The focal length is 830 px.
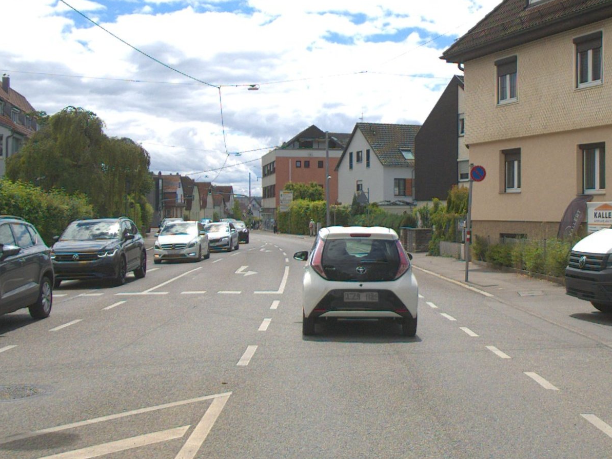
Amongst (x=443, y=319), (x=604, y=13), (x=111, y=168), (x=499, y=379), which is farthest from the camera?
(x=111, y=168)

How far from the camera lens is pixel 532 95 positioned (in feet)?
83.1

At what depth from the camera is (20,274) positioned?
12639 millimetres

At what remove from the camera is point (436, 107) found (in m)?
55.2

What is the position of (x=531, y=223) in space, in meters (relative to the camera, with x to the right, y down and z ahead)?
(7.09, -0.18, 25.76)

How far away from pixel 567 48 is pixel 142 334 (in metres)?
17.1

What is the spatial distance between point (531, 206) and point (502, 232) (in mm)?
1779

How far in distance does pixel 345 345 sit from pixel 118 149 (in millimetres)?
35095

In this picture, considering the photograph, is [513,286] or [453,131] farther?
[453,131]

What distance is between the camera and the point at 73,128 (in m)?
43.1

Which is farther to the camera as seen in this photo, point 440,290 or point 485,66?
point 485,66

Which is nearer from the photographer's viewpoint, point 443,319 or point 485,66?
point 443,319

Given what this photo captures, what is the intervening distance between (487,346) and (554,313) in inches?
165

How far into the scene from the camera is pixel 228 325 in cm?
1225

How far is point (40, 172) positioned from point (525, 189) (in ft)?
90.5

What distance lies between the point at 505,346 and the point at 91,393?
5205 millimetres

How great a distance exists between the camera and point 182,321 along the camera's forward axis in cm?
1271

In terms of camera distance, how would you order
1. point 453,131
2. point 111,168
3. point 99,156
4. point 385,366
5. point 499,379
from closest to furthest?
point 499,379, point 385,366, point 99,156, point 111,168, point 453,131

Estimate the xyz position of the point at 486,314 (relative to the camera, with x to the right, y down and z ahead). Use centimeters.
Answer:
(309, 139, 1406)

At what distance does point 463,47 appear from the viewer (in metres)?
28.2

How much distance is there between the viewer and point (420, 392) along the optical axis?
7293 millimetres

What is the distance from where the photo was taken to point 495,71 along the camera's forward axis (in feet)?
88.7

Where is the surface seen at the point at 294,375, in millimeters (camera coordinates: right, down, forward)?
(-106, 1369, 8245)
